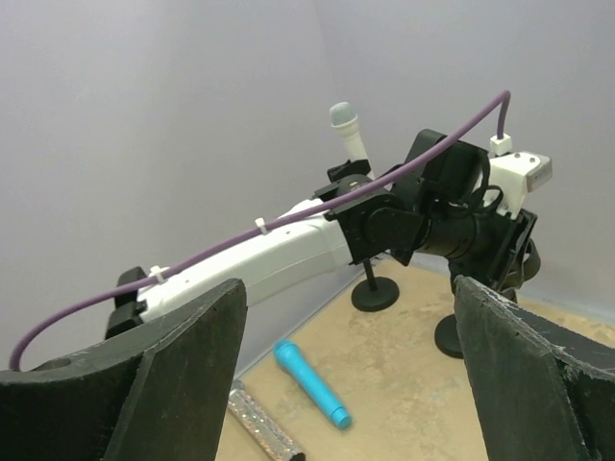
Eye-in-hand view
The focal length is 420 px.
Q: distance between the blue microphone at <311, 383> and the spot at pixel <199, 329>?
66.7 cm

Q: distance between the spot at pixel <440, 425> and the spot at pixel <307, 20>?
80.1 cm

How far from the camera would you say the spot at pixel <307, 20> is?
86.9 cm

Which is closest to the camera between the spot at pixel <580, 115> and the blue microphone at <311, 383>?
The spot at pixel <580, 115>

In terms of distance to the camera, which is greater: the spot at pixel <105, 411> or the spot at pixel <100, 69>?
The spot at pixel <100, 69>

